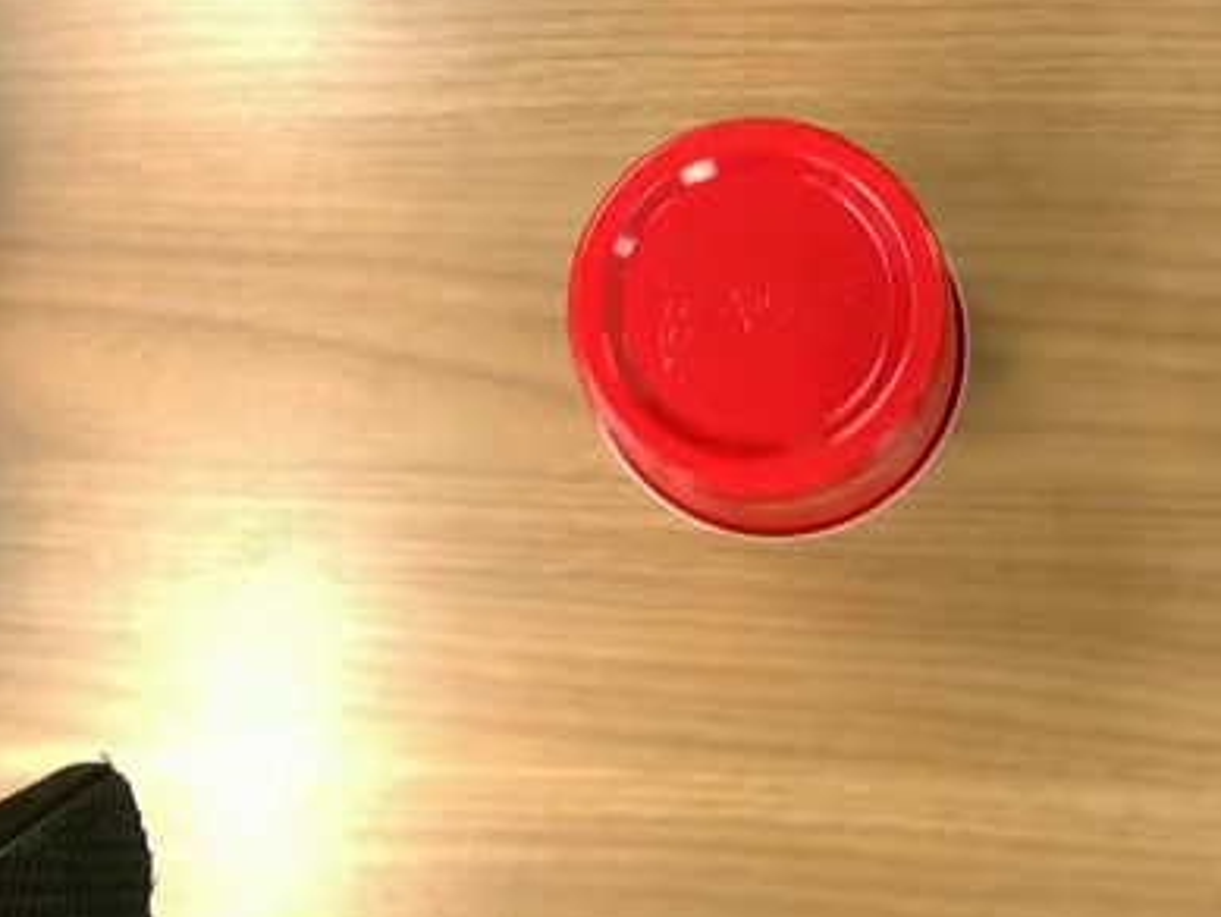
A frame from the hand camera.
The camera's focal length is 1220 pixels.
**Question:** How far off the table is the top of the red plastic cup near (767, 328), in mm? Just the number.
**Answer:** 115

